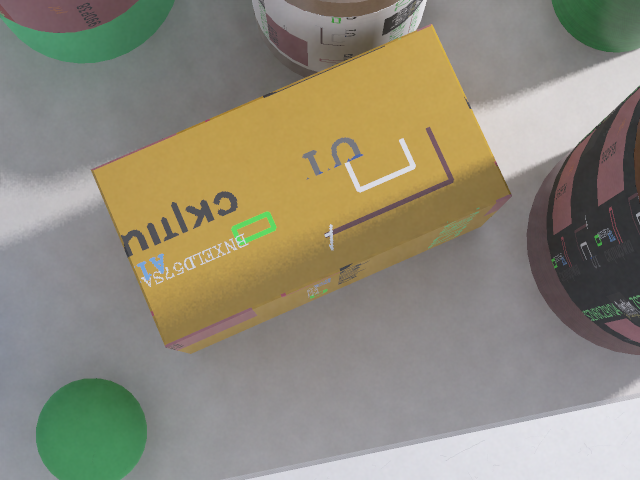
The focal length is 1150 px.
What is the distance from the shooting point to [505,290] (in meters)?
0.446

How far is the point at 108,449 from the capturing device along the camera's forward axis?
1.320 feet

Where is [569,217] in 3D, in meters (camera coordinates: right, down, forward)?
(0.080, -0.007, 0.372)

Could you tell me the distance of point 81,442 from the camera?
400 mm

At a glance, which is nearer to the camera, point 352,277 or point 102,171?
point 102,171

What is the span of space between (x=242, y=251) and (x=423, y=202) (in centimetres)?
6.1

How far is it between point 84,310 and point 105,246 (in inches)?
1.02

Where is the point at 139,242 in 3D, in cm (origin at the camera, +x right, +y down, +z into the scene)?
(-5.8, 0.1, 37.4)

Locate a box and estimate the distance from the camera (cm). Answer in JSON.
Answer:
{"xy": [302, 191], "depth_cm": 37.6}

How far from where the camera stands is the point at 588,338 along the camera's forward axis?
439mm

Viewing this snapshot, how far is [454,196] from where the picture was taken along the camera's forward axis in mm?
376

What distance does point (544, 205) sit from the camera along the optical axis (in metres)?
0.418

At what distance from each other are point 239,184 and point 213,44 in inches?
4.06

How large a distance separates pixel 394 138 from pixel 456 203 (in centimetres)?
2.9

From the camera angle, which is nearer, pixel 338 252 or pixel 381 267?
pixel 338 252

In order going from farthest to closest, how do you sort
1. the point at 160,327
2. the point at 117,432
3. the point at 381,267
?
the point at 381,267
the point at 117,432
the point at 160,327

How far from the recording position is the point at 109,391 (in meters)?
0.412

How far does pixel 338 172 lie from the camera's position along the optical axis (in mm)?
377
